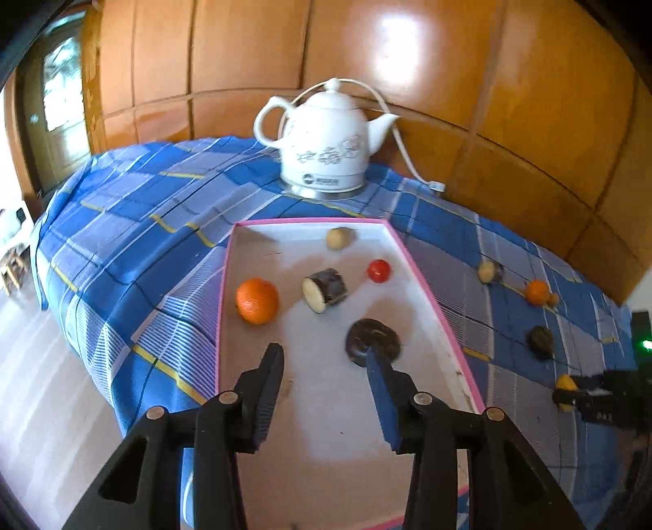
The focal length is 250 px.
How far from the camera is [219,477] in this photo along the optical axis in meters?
0.045

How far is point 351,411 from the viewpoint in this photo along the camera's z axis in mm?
172

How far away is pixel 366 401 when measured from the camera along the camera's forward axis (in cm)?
17.9

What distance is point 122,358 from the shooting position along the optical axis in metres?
0.166

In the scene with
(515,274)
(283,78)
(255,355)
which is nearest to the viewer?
(255,355)

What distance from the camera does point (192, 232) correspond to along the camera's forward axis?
10.92 inches

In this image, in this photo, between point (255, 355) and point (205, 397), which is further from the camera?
point (255, 355)

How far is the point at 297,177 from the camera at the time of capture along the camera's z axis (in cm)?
37.8

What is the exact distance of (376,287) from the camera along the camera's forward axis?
26.2cm

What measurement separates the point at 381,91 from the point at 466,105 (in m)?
0.180

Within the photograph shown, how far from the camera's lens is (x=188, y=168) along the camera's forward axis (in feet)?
1.497

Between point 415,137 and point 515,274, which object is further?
point 415,137

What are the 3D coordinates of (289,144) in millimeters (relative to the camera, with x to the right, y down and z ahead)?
(-55, -221, 350)

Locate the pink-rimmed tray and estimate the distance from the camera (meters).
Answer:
(421, 283), 0.237 meters

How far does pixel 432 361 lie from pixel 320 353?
10.2cm

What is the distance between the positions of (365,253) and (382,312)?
0.280 feet

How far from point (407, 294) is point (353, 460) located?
174mm

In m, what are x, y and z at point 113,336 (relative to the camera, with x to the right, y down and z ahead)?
(-0.193, 0.048, 0.166)
